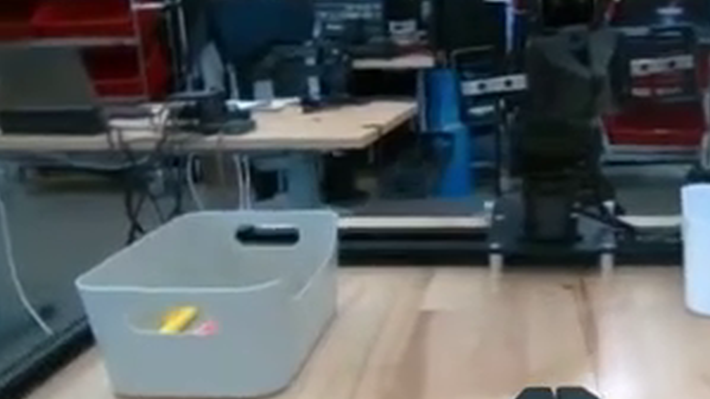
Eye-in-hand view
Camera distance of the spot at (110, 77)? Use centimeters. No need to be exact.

478 cm

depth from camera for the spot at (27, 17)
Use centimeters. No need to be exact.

484 cm

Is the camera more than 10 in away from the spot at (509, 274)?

yes

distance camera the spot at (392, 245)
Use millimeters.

787 mm

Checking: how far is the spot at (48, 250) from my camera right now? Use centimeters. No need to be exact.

338 cm

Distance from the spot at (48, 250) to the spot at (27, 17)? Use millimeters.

1993 mm

